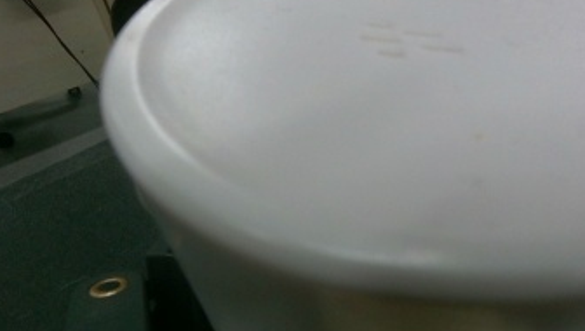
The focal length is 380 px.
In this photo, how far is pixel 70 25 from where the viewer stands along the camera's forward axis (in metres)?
1.53

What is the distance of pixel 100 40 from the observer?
1.61 m

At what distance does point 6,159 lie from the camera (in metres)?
1.52

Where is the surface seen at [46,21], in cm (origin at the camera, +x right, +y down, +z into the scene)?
(-89.6, -52.3, 147.0)

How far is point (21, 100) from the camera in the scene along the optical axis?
1.58 meters

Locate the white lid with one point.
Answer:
(422,122)

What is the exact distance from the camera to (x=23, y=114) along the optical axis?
1715 mm

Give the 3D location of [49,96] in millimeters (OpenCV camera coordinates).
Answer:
(-1091, -308, 1798)

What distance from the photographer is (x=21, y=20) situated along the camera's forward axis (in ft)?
4.74

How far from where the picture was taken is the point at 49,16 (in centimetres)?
147.9

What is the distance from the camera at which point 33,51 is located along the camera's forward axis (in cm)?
151.3
